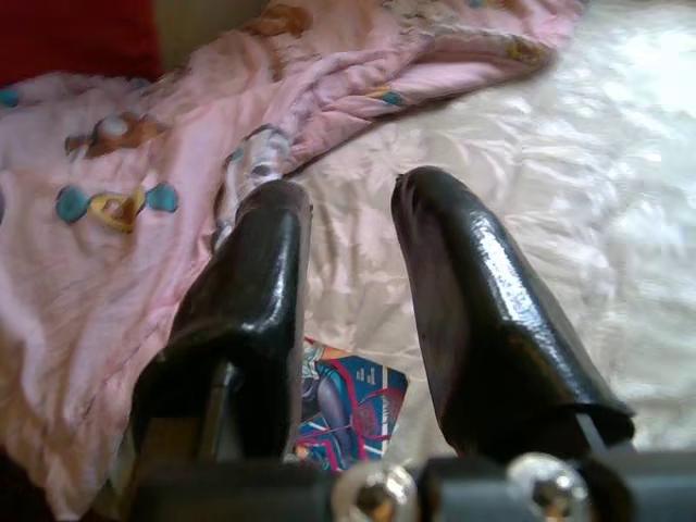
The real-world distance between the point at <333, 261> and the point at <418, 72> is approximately 0.412 m.
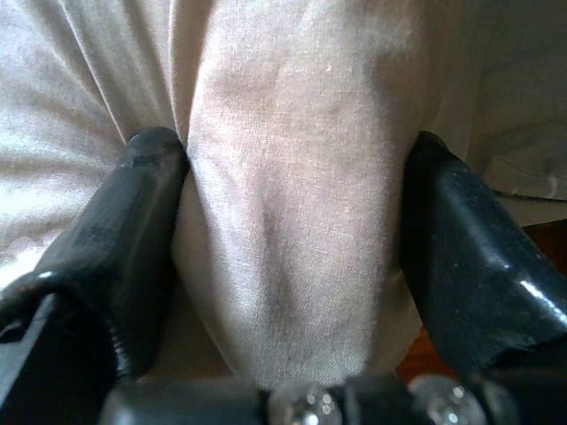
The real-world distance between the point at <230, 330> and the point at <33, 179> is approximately 0.062 m.
